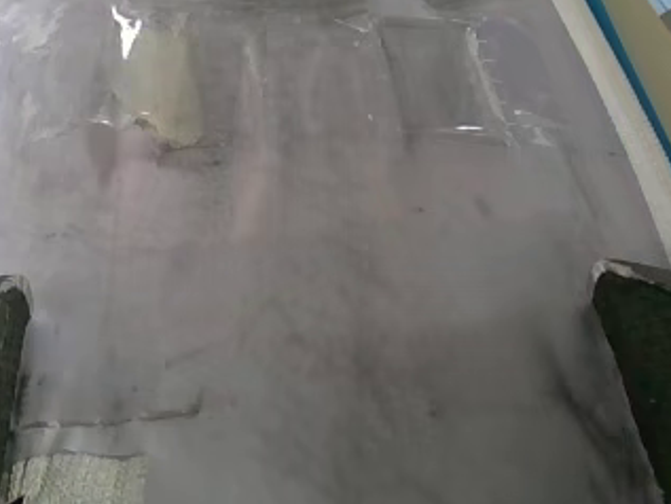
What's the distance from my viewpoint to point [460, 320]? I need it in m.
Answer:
0.104
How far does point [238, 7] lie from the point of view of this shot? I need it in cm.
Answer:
13.2
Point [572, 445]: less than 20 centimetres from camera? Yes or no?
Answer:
Yes
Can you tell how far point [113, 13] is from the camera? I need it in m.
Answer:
0.129
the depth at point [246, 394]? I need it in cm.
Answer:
9.7
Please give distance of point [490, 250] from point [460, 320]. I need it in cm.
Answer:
1.0
